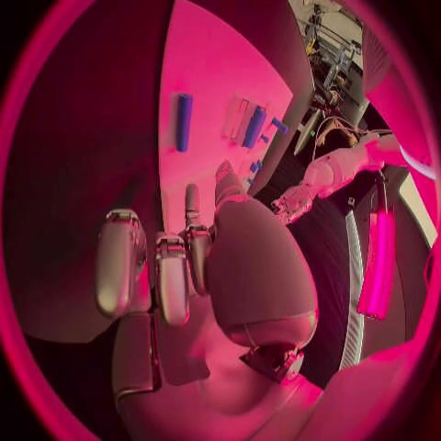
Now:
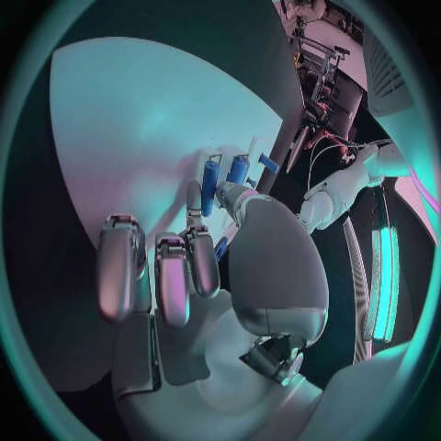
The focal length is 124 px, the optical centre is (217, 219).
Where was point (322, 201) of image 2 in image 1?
[323, 172]
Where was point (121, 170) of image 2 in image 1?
[191, 85]
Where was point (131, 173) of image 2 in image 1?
[196, 90]
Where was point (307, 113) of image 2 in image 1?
[317, 96]
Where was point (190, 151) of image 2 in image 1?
[229, 92]
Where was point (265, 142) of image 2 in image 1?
[276, 108]
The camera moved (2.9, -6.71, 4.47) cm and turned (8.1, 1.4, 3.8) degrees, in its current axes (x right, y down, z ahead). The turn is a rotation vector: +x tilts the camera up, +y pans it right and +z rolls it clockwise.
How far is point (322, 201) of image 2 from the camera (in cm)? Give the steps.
Match in image 1: (323, 172)
Lens distortion: too large to triangulate
Depth ≈ 28.7 cm
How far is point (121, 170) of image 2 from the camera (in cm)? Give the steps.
Match in image 1: (191, 85)
Lens distortion: too large to triangulate
Depth ≈ 6.7 cm
